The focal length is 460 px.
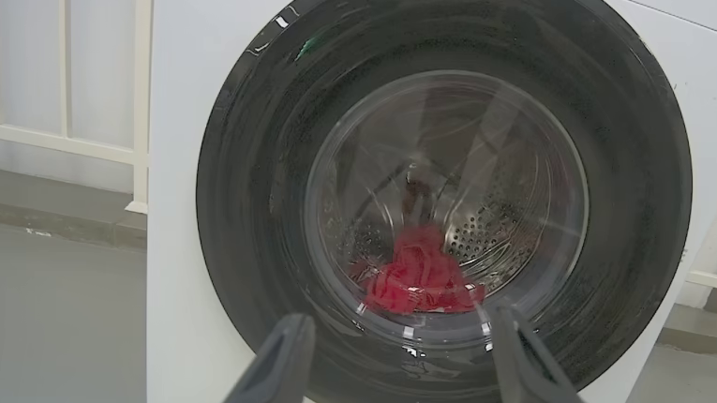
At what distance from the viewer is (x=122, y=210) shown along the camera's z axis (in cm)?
118.6

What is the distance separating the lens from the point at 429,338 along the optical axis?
504mm

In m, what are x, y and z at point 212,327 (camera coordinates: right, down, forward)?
(-0.153, 0.134, 0.494)

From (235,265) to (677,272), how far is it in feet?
1.562

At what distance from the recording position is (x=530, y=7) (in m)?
0.376

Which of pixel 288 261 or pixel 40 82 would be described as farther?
pixel 40 82

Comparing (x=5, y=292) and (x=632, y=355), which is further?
(x=5, y=292)

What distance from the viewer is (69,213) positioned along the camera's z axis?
1.137 m

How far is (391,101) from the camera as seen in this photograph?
1.491 ft

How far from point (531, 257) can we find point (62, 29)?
109.0cm

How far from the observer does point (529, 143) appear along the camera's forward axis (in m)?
0.455

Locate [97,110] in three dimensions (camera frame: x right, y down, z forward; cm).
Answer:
(-59.7, -20.9, 114.1)

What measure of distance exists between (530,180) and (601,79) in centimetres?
12.4

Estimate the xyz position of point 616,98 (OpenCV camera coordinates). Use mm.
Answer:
(230, -93, 391)

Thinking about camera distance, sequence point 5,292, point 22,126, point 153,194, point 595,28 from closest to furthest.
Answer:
point 595,28 → point 153,194 → point 5,292 → point 22,126

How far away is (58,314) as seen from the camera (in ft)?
2.994

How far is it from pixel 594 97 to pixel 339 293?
1.062 feet

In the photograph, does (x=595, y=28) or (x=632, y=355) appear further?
(x=632, y=355)

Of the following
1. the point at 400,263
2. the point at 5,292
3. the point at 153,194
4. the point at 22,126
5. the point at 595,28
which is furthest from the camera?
the point at 22,126

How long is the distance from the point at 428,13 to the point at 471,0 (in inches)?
1.45

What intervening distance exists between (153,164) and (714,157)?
1.828ft

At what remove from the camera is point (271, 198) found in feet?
1.489

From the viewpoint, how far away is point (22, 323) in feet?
2.832
